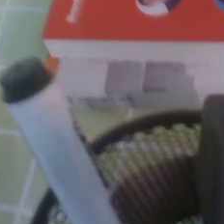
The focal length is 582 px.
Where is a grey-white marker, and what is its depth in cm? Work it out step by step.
Position in the image: (60, 162)
Endpoints: (46, 176), (89, 153)
Size in the image = √((89 − 46)² + (176 − 153)²) = 49 px
Physical size ≈ 1.3 cm
Distance from the camera = focal length × physical size ÷ size in the image = 582 × 1.3 ÷ 49 = 15.4 cm
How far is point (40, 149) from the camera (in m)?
0.150
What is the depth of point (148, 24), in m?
0.288
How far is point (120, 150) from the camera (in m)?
0.180
